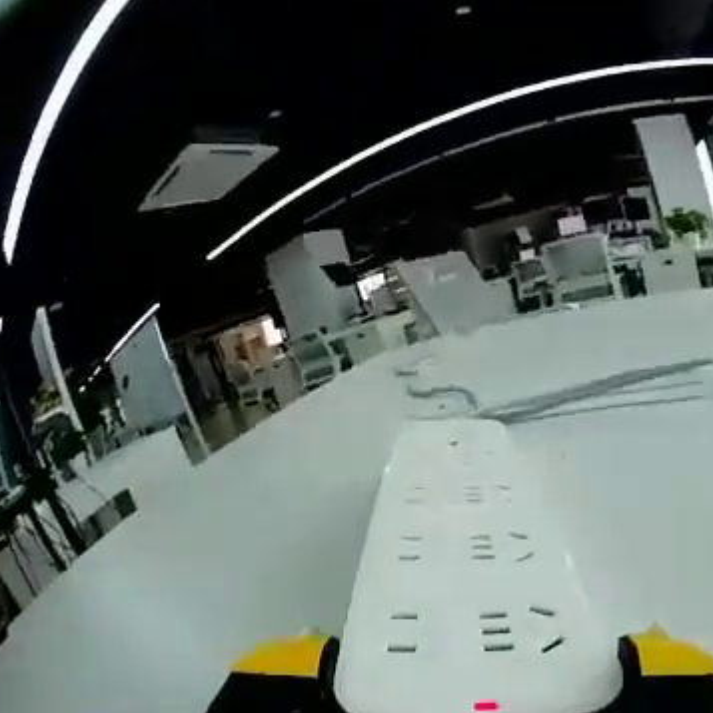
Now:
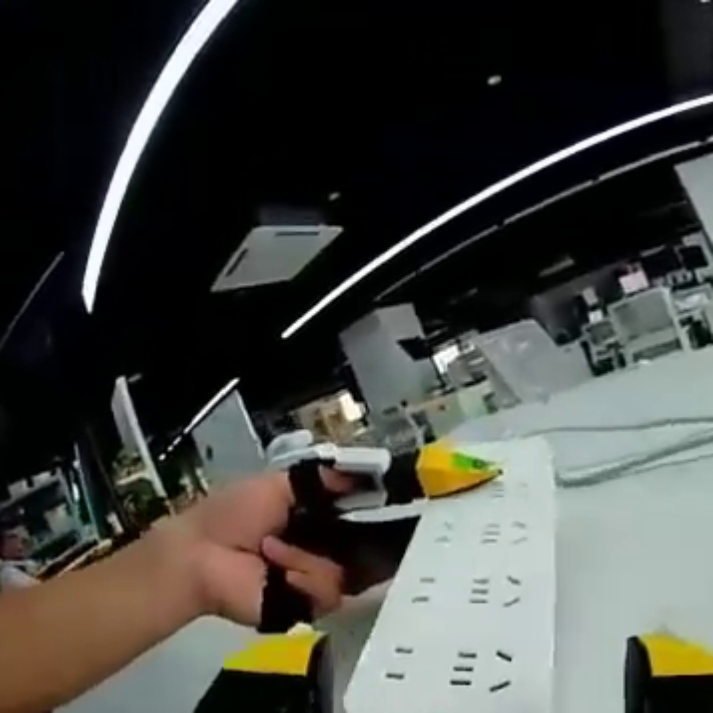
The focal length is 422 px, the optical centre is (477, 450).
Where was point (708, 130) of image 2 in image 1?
[676, 92]
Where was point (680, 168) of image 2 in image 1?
[638, 123]
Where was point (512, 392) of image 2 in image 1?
[433, 323]
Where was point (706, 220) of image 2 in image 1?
[655, 176]
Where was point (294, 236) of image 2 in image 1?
[228, 155]
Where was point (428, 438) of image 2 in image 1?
[345, 365]
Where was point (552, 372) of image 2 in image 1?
[475, 306]
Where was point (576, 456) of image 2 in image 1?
[492, 399]
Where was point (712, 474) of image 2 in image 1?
[645, 437]
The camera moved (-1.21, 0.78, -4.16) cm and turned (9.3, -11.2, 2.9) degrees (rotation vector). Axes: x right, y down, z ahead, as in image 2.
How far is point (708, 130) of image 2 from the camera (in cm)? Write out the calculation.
Match in image 1: (676, 92)
Lens distortion: too large to triangulate
Estimated depth: about 331.3 cm
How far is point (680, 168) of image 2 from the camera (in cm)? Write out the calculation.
Match in image 1: (638, 123)
Lens distortion: too large to triangulate
Estimated depth: about 398.2 cm
